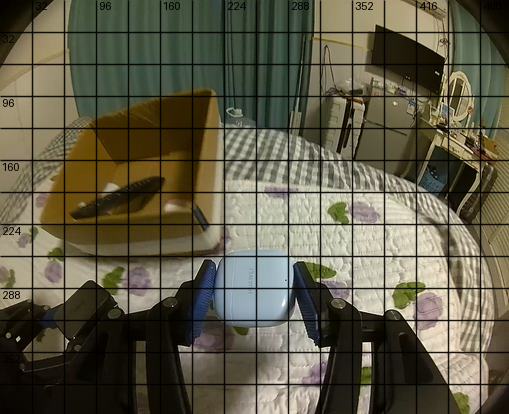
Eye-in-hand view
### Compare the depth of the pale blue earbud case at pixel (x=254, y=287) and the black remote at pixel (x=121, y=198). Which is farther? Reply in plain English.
Comparing the black remote at pixel (x=121, y=198) and the pale blue earbud case at pixel (x=254, y=287), the more distant object is the black remote.

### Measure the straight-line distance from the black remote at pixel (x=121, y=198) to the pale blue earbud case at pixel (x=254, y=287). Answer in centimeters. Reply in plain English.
In the real scene, the black remote at pixel (x=121, y=198) and the pale blue earbud case at pixel (x=254, y=287) are separated by 18.2 centimetres, point to point.

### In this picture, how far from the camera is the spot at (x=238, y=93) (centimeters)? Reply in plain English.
The camera depth at the spot at (x=238, y=93) is 184.5 centimetres.

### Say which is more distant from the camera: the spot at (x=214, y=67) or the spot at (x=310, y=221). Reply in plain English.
Between the spot at (x=214, y=67) and the spot at (x=310, y=221), the greater distance from the camera belongs to the spot at (x=214, y=67).

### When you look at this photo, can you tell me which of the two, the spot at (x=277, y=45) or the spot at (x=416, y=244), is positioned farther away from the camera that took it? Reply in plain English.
In this photo, of the spot at (x=277, y=45) and the spot at (x=416, y=244), the more distant one is the spot at (x=277, y=45).

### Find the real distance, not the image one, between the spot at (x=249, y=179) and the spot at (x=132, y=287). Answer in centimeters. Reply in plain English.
The spot at (x=132, y=287) lies at a distance from the spot at (x=249, y=179) of about 21.5 centimetres.

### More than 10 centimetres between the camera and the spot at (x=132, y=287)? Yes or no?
yes

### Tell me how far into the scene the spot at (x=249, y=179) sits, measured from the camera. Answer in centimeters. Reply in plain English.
From the lens, the spot at (x=249, y=179) is about 28.0 centimetres away.

